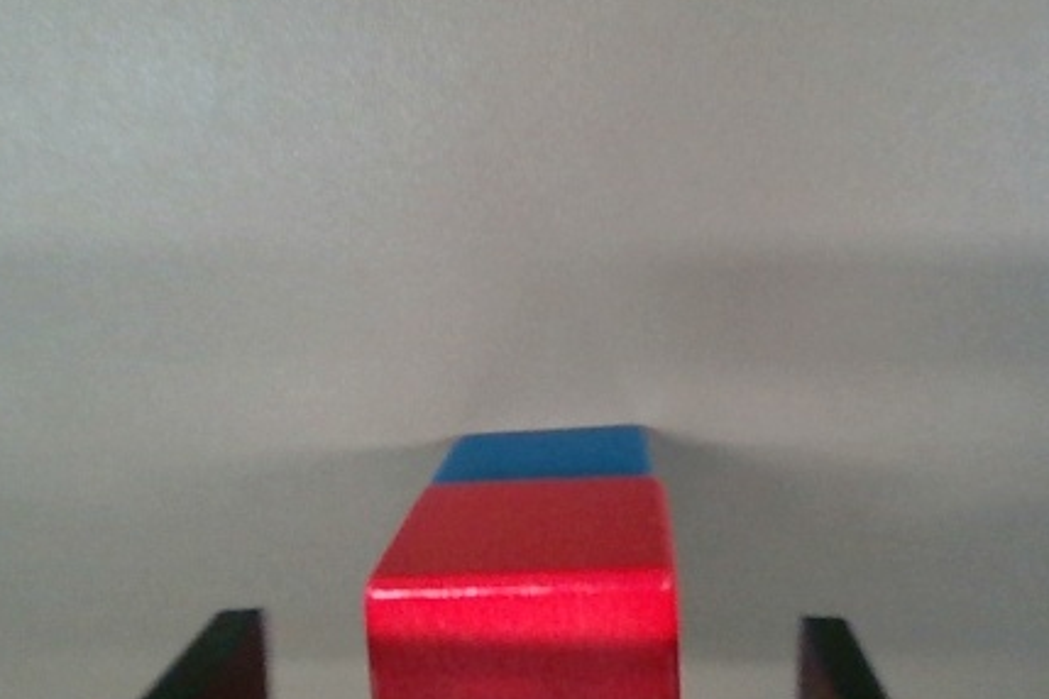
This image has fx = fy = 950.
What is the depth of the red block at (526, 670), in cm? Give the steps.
True size ~ 4.9 cm
Opposite edges: (371, 676), (677, 666)
Apparent size = sqrt((677 - 371)**2 + (676 - 666)**2) = 306 px
Distance = focal length * true size / apparent size = 950 * 4.9 / 306 = 15.2 cm
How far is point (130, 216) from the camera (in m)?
0.23
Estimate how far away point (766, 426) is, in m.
0.24
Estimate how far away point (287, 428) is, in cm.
24.1
